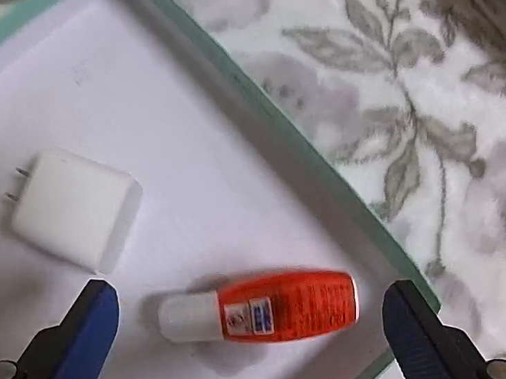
What's the camera's distance to the orange bottle at pixel (285, 306)?
Answer:
0.151 m
Guess the length of the orange bottle at pixel (285, 306).
Answer:
0.076 m
i need the depth for the white charger at pixel (77, 206)
Answer:
0.154 m
